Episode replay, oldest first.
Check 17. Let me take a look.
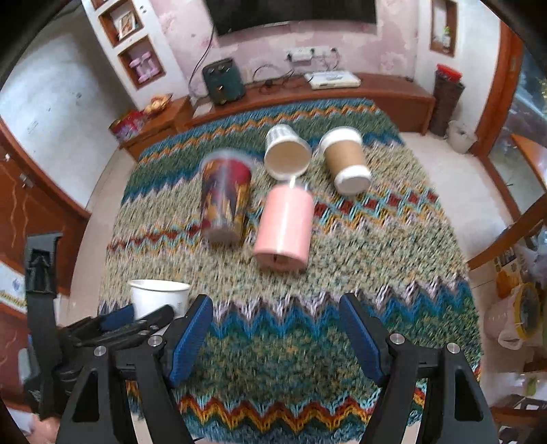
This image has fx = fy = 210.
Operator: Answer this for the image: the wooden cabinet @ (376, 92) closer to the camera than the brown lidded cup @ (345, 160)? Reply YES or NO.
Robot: NO.
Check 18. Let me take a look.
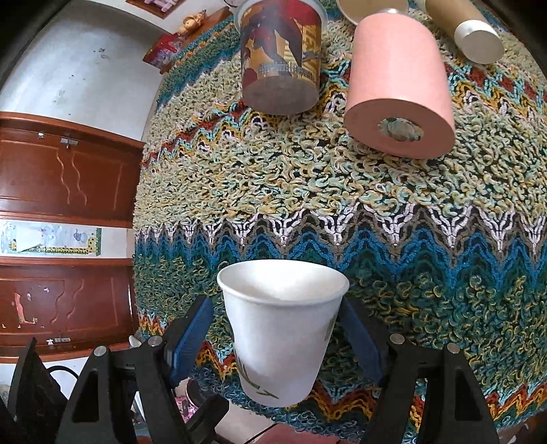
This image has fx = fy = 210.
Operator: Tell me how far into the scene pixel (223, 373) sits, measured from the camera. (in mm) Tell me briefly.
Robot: Close to 192 mm.
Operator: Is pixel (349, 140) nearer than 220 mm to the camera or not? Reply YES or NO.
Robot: YES.
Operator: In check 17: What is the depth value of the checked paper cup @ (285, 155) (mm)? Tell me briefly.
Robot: About 303 mm.
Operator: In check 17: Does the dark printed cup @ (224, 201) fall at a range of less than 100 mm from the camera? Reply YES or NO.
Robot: NO.
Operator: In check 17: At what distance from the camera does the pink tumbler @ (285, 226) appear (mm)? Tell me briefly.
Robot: Maybe 233 mm.
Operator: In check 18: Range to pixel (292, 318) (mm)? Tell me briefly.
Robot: 85 mm or so.
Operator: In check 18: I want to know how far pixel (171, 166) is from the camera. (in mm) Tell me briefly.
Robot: About 253 mm.
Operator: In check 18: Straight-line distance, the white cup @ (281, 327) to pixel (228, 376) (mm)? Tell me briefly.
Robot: approx 158 mm
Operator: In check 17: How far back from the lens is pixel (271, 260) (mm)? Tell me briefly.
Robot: Depth: 252 mm.
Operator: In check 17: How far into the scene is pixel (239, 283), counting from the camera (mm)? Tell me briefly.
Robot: Around 275 mm.
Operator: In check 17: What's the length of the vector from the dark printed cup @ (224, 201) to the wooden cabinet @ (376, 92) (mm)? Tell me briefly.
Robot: Straight line: 1320 mm.
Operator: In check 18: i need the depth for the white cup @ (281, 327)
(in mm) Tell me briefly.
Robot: Roughly 86 mm.
